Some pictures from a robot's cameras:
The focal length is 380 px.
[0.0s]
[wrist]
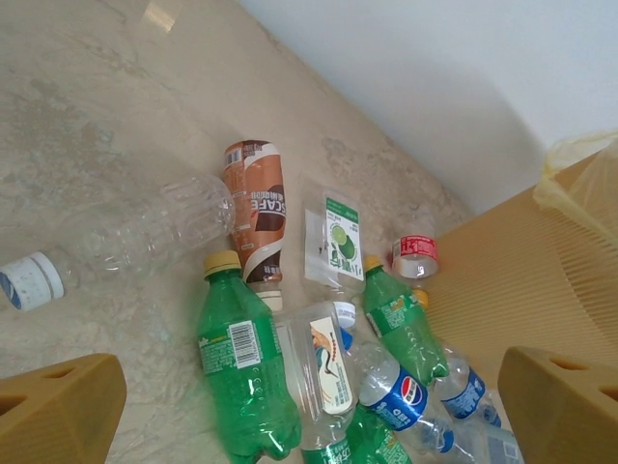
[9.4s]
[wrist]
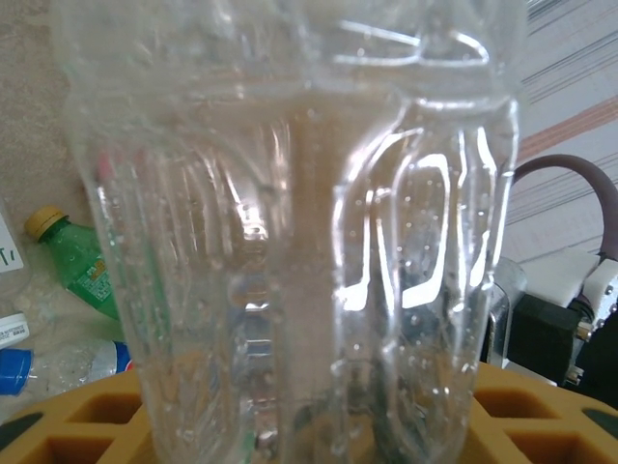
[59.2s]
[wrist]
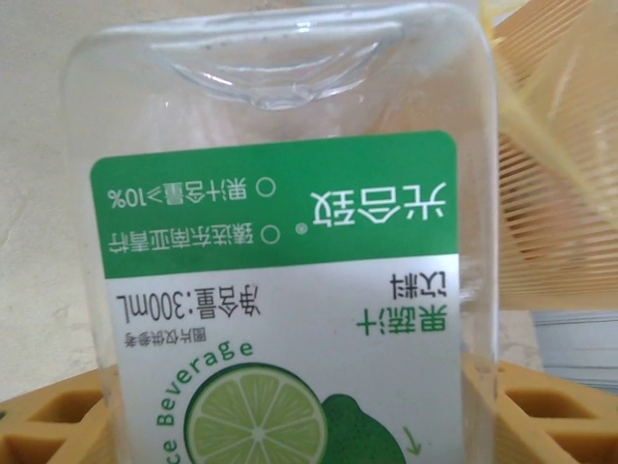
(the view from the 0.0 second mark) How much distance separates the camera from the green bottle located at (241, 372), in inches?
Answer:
10
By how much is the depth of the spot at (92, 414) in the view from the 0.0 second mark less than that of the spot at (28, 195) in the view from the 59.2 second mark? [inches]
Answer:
7
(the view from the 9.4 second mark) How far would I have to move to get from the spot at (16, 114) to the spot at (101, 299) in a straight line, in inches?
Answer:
8
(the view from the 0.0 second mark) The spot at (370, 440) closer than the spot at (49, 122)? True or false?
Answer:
false
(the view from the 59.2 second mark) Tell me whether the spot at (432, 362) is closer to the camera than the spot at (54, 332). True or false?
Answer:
true
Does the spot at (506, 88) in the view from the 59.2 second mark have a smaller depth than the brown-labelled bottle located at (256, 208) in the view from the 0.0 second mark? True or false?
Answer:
true
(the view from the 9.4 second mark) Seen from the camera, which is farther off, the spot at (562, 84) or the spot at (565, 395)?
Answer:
spot at (562, 84)
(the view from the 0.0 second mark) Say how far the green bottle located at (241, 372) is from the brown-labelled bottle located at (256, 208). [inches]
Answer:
6
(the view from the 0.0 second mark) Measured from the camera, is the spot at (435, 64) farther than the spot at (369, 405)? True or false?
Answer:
true
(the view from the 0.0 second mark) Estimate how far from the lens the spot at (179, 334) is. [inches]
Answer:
12
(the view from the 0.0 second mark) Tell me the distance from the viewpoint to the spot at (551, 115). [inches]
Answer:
25
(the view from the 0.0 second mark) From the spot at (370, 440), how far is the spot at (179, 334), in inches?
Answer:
8
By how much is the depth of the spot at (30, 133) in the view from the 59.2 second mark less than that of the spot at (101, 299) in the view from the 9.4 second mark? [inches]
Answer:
2
